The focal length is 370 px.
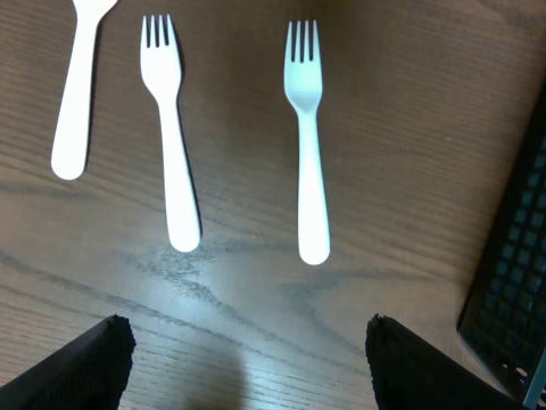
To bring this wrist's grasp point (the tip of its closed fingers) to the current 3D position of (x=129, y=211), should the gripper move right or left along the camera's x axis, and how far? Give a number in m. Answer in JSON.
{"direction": "left", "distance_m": 0.094}

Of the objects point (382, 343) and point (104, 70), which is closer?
point (382, 343)

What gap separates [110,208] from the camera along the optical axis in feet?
0.826

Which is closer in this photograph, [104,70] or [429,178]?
[104,70]

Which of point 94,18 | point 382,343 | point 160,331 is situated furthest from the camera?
point 160,331

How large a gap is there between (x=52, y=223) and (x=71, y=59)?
11.3 cm

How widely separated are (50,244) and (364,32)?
0.262 m

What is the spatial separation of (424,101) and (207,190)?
161 millimetres

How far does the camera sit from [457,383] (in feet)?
0.207

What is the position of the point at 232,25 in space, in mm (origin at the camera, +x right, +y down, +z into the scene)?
(-27, -118, 242)

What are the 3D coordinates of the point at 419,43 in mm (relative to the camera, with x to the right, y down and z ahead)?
(98, -108, 255)

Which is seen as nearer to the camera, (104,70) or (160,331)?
(104,70)

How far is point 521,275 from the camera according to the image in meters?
0.236

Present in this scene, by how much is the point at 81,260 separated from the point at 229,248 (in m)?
0.107

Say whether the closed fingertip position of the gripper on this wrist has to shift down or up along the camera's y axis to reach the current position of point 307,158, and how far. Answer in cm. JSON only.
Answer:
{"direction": "up", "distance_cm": 6.6}

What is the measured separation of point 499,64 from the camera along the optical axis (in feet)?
0.857

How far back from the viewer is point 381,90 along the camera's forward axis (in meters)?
0.257

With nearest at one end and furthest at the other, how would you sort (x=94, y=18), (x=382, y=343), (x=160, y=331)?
(x=382, y=343)
(x=94, y=18)
(x=160, y=331)

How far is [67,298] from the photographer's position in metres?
0.258

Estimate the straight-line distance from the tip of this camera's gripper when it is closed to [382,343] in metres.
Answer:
0.034

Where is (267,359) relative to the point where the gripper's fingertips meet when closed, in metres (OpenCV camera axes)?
(0.004, 0.082, 0.183)

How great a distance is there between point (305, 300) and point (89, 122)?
0.197 metres

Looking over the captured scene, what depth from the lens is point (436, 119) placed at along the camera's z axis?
0.862 feet

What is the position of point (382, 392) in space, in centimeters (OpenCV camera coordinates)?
(2.6, 4.4, 8.8)

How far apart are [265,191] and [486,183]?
0.515ft

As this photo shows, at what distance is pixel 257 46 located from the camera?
0.246 metres

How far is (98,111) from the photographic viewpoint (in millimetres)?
242
